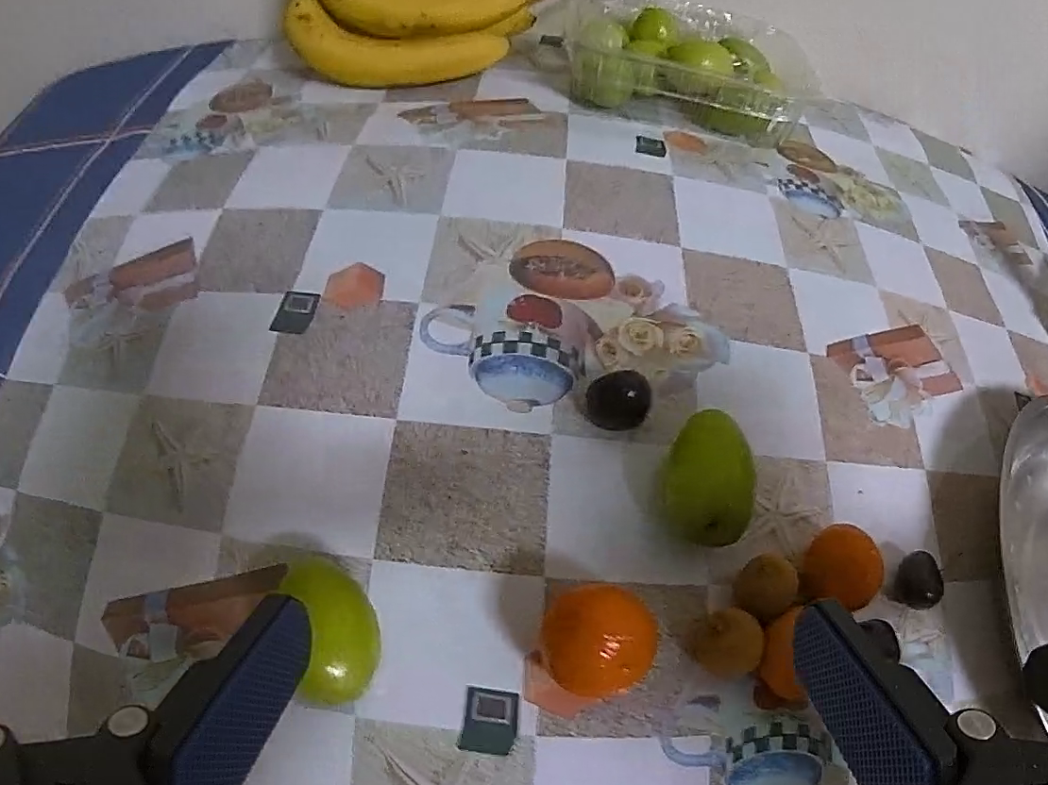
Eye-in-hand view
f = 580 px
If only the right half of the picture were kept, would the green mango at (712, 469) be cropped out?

No.

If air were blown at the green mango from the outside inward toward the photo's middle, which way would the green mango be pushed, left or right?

Left.

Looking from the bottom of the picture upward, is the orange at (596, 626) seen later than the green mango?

No.

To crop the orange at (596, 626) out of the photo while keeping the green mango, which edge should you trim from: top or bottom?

Bottom.

